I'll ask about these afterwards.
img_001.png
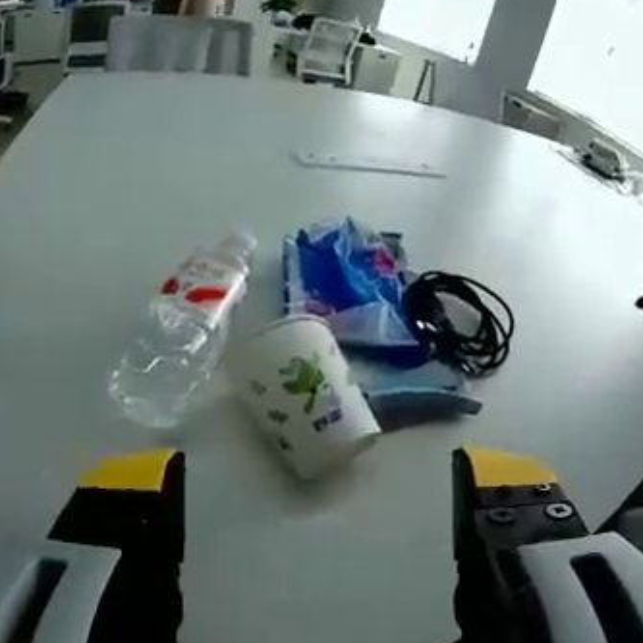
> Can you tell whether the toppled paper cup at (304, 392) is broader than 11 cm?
no
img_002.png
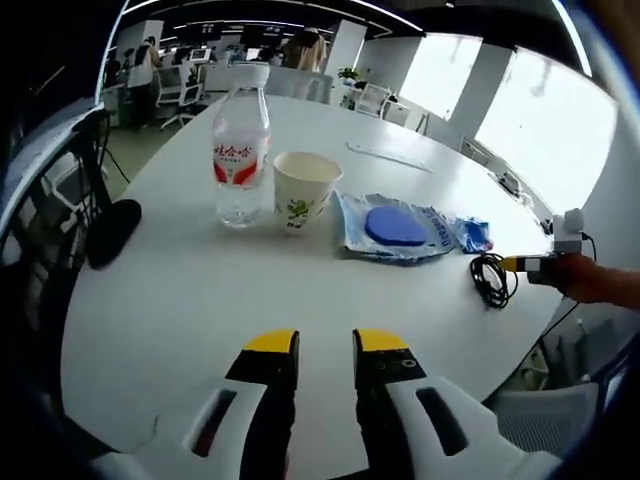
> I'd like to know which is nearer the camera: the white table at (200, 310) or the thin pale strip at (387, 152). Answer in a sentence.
Of the thin pale strip at (387, 152) and the white table at (200, 310), the one nearer the lens is the white table.
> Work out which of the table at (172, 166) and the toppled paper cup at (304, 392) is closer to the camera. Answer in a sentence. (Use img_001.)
Of the table at (172, 166) and the toppled paper cup at (304, 392), the camera is closer to the toppled paper cup.
